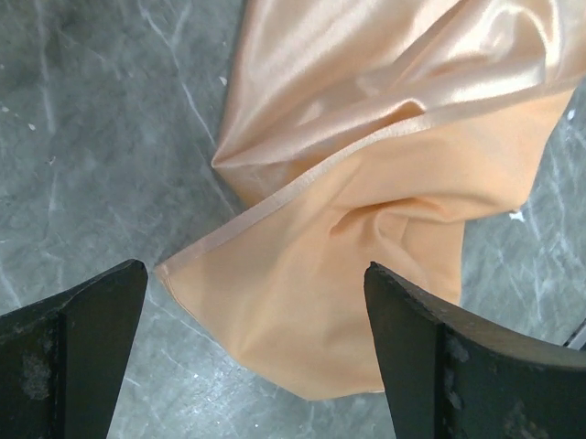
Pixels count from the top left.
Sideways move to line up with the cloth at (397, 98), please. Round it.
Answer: Right: 7 centimeters.
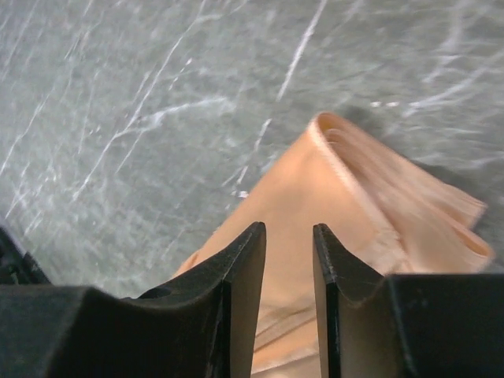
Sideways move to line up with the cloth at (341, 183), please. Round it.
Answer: Right: 3 centimeters.
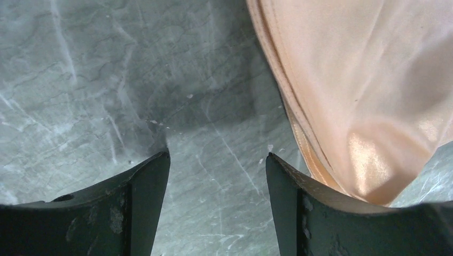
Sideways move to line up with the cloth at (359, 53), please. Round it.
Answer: Right: 9 centimeters.
